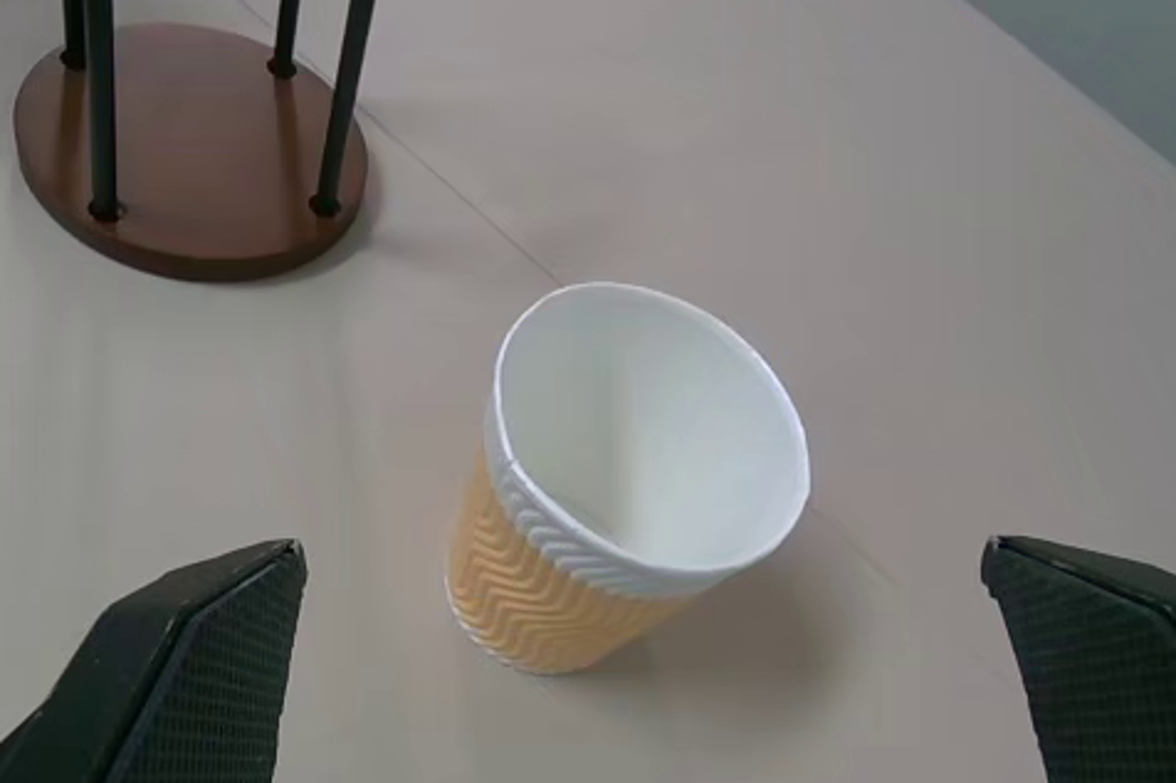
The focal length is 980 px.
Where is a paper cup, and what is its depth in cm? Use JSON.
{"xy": [643, 470], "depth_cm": 25.5}
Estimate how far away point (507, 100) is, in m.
0.384
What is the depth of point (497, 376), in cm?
19.5
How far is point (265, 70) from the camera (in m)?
0.339
